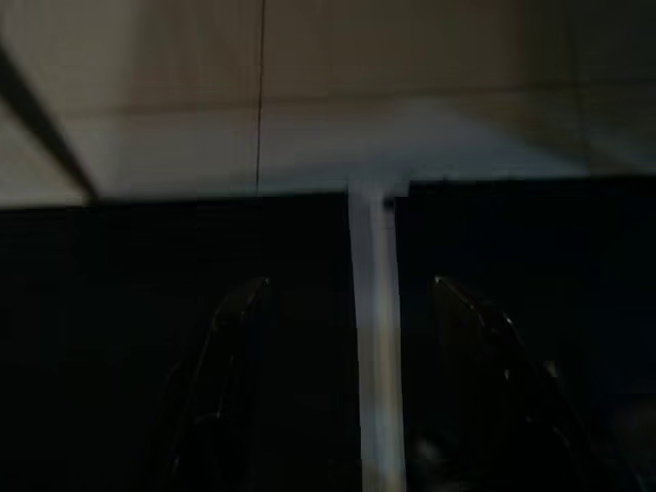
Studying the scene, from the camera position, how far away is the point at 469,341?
9.0 centimetres

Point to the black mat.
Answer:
(122, 306)

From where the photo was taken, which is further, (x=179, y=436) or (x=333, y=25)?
(x=333, y=25)

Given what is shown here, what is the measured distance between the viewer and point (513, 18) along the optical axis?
2.905ft

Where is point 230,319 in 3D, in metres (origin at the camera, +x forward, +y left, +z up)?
(0.083, 0.020, -0.015)

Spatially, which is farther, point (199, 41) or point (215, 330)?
point (199, 41)

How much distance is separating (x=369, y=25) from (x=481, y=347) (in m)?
0.92

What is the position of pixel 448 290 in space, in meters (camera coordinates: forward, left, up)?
(0.102, -0.029, -0.011)

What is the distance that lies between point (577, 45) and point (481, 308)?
102.1 cm

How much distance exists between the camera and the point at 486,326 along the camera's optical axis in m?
0.09

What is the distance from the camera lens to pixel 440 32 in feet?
2.87

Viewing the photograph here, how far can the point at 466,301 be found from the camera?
0.09m

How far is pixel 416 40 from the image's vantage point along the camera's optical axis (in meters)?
0.87

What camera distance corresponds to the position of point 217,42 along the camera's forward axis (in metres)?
0.85

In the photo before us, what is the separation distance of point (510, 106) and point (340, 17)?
0.40 metres

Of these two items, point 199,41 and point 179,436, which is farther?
point 199,41

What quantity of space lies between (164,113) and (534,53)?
77.1 centimetres

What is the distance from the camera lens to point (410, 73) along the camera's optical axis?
0.85 meters
